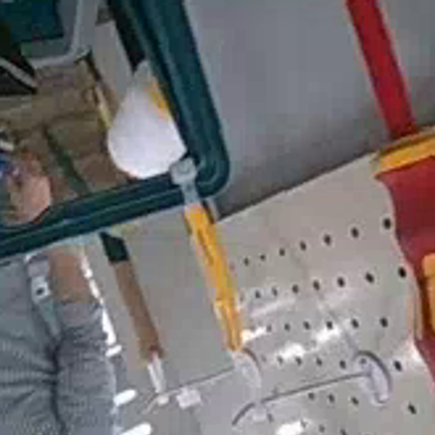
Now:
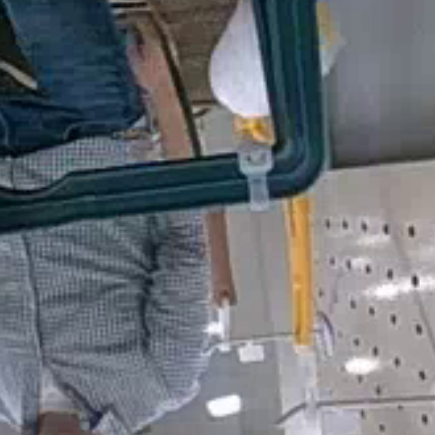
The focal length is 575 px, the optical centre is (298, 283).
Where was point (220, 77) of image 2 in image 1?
[122, 148]
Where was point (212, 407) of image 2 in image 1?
out of view
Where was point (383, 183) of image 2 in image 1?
[270, 214]
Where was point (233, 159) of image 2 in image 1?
[163, 177]
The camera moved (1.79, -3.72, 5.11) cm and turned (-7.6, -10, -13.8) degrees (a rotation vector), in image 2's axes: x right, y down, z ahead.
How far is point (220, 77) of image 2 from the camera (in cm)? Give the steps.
Match in image 1: (122, 148)
Lens distortion: small
Without the rotation = (122, 148) rotated by (7.6, 10, 13.8) degrees = (267, 44)
Shift in x = 267 − 220 = 47 px
Pixels from centre = 267 − 298 = -31 px
Depth = (focal length × move right − pixels from centre × move ahead) / shift = (575 × 1.79 − (-31) × 5.11) / 47 = (1029.25 − (-158.41)) / 47 = 1187.66 / 47 = 25.3 cm
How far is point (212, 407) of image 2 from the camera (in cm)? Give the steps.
Match in image 1: out of view, so can't triangulate
Depth ≈ 349.0 cm
